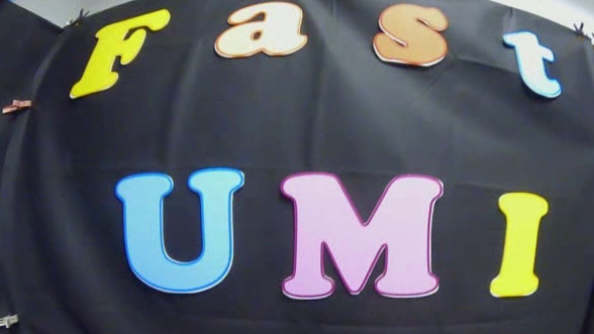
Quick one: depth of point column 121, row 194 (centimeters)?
Roughly 73.4 cm.

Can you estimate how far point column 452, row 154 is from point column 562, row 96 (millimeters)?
They're about 457 mm apart.

